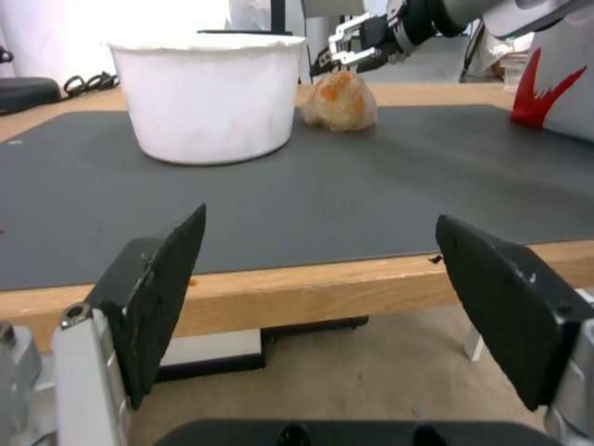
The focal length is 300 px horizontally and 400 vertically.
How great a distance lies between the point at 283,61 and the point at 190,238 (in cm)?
24.6

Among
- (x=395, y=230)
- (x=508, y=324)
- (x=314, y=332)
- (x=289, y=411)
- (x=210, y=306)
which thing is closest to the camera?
(x=508, y=324)

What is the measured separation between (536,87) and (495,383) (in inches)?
37.71

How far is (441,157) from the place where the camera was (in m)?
0.365

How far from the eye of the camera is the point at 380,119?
0.494 m

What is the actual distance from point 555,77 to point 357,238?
40.3 centimetres

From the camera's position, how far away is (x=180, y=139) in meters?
0.310

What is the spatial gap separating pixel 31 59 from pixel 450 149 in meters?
0.888

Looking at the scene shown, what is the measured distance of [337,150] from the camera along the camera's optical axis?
1.238 feet

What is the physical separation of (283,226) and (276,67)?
145 millimetres

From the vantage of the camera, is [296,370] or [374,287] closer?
[374,287]

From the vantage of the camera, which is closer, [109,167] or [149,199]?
[149,199]

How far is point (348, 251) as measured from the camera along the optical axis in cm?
22.3

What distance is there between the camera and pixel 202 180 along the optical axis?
30.3 centimetres

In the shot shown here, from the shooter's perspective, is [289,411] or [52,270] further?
[289,411]

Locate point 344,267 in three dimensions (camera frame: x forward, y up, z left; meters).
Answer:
(0.212, -0.023, -0.033)

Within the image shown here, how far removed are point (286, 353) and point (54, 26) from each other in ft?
3.299

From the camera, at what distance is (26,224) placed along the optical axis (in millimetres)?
234

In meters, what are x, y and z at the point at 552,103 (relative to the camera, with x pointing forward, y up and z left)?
(0.430, 0.130, -0.370)

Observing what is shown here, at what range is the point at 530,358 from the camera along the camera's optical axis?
8.1 centimetres

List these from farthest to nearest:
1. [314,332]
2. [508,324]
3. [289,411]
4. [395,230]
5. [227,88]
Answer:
[314,332] → [289,411] → [227,88] → [395,230] → [508,324]

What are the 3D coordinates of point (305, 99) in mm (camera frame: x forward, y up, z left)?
(609, 189, -17)

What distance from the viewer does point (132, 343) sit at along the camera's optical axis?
8.0cm
